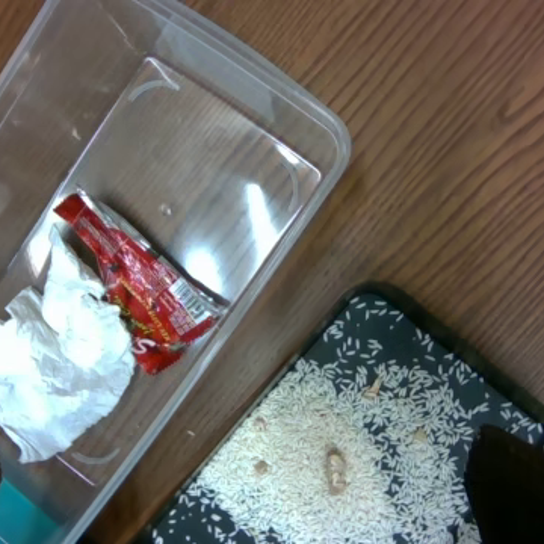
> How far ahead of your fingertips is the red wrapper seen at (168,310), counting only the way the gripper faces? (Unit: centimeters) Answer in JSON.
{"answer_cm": 22.2}
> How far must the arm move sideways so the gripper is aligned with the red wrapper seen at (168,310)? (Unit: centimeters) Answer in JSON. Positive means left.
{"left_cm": 4.3}
